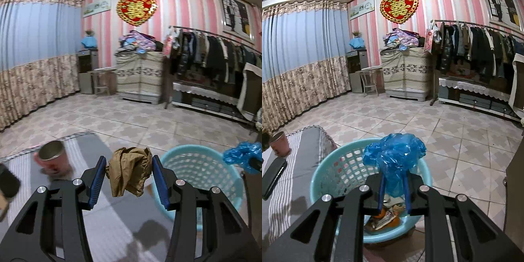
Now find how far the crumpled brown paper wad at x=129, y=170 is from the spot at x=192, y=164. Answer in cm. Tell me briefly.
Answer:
Best guess: 32.9 cm.
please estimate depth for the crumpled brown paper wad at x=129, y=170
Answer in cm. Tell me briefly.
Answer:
Close to 10.0 cm.
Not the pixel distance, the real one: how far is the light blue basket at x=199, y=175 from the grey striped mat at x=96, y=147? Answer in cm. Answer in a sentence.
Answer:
The distance is about 34.9 cm.
